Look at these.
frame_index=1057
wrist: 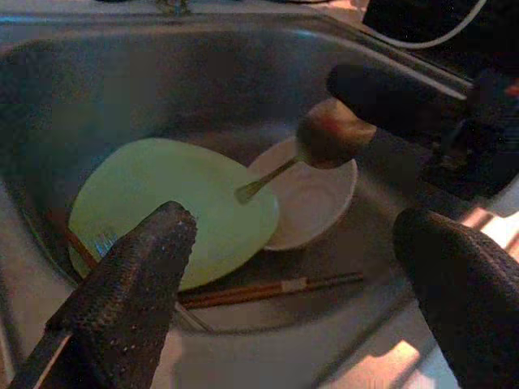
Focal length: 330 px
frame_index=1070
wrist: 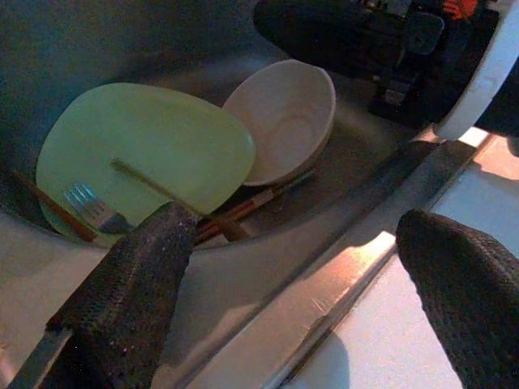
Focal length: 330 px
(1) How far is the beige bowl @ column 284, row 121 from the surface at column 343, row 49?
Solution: 22.7 cm
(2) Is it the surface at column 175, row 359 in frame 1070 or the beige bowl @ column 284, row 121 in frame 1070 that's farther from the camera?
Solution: The beige bowl @ column 284, row 121 in frame 1070
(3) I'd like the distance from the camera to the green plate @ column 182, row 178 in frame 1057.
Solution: 42.6 cm
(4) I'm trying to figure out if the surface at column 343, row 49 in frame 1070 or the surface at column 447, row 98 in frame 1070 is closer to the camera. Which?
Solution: The surface at column 447, row 98 in frame 1070
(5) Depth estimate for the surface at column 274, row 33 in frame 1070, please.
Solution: 19.3 cm
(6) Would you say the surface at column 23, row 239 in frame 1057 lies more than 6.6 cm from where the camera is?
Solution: Yes
